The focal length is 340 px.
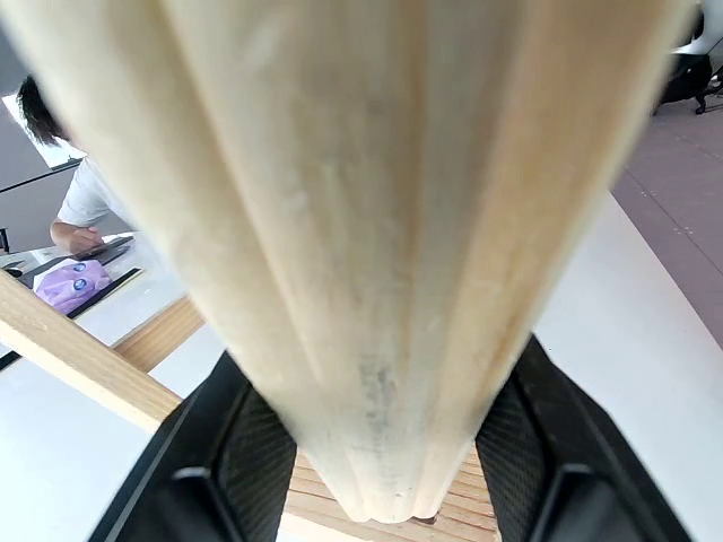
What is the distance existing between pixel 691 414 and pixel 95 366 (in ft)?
1.174

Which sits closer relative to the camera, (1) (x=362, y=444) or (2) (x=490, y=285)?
(2) (x=490, y=285)

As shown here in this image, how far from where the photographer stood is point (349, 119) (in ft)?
0.115

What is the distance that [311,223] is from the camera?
4.2 centimetres

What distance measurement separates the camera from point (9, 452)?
1.159 feet

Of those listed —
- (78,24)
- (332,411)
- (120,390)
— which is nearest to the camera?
(78,24)

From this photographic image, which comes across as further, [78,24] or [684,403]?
[684,403]

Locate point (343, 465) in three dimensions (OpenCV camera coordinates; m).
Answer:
(-0.007, 0.040, 0.080)

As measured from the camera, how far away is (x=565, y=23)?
0.100 ft

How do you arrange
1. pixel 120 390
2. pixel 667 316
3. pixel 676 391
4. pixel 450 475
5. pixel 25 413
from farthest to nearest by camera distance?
pixel 25 413 → pixel 667 316 → pixel 676 391 → pixel 120 390 → pixel 450 475

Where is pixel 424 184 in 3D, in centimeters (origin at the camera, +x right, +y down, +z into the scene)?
(0.6, -1.2, 3.9)

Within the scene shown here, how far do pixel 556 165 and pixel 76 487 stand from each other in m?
0.420

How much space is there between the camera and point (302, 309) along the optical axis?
0.168ft

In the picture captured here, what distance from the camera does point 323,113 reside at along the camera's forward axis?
0.115 feet

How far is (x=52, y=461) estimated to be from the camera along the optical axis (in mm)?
329

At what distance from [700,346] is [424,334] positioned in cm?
32.4

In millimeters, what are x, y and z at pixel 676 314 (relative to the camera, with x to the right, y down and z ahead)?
(261, 18, 295)

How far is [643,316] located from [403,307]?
1.127 feet

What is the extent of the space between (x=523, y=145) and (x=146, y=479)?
0.070 meters

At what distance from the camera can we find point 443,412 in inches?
2.50

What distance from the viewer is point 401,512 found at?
100 millimetres

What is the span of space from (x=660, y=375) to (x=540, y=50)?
0.304m

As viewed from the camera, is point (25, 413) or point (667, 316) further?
point (25, 413)
